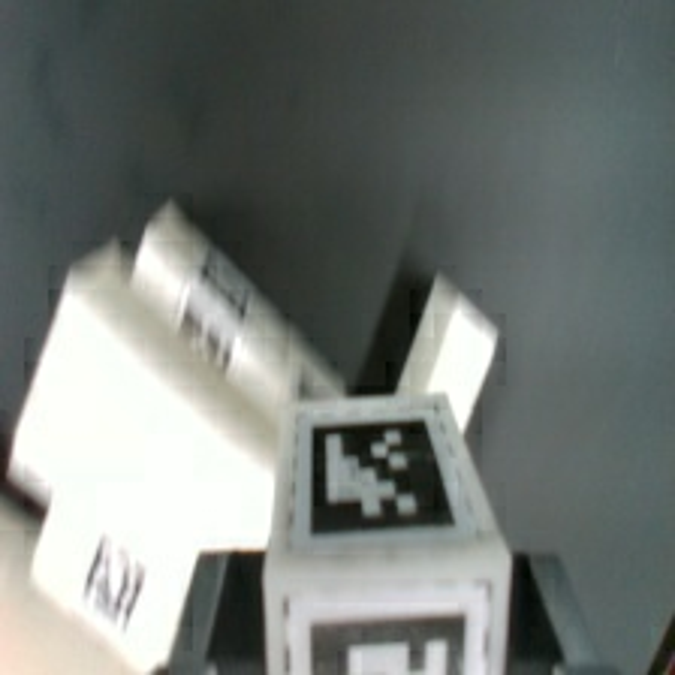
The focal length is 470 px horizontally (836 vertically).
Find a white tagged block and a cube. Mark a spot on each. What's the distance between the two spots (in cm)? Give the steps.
White tagged block: pixel (450, 354), depth ≈ 19.9 cm
Cube: pixel (284, 360), depth ≈ 21.1 cm
Offset across the image ≈ 7.1 cm
Depth offset = 21.1 − 19.9 = 1.2 cm
Straight-line distance = √(offset across the image² + depth offset²) = √(7.1² + 1.2²) = 7.2 cm
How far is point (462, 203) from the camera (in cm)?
22.0
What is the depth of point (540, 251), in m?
0.23
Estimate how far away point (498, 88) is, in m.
0.21
